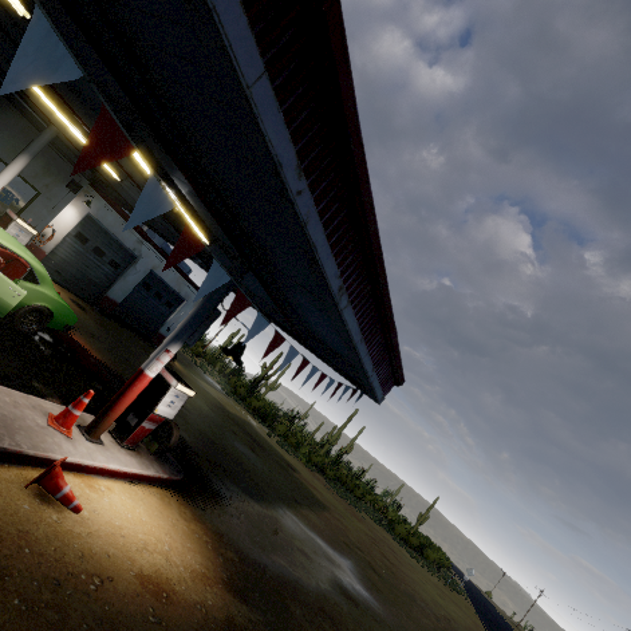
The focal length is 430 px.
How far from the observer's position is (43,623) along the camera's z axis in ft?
10.7

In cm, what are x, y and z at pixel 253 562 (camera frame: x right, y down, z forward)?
(-121, 467, 789)

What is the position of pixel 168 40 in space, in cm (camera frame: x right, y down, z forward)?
(-120, -220, 341)

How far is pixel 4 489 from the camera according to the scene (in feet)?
14.0

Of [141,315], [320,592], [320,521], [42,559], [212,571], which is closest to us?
[42,559]

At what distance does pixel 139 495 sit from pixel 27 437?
224cm

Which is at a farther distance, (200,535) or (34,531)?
(200,535)

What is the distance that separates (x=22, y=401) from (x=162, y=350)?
214cm

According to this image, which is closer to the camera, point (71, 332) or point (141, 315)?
point (71, 332)

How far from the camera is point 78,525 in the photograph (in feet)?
15.4

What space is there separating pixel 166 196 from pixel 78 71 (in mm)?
913

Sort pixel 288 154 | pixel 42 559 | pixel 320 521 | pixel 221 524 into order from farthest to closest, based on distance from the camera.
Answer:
pixel 320 521 > pixel 221 524 > pixel 42 559 > pixel 288 154

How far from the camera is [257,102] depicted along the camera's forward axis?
2.73 meters

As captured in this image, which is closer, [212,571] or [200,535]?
[212,571]

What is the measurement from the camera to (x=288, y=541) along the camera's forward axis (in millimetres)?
10898

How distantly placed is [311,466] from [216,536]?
32.6 m

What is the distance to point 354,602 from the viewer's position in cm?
1072

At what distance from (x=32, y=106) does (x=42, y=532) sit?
38.7 ft

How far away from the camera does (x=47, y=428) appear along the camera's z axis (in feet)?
19.0

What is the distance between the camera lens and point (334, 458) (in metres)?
64.9

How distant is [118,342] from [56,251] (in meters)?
4.56

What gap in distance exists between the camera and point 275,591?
7400 mm

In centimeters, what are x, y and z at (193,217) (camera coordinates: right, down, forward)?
(-237, -186, 804)
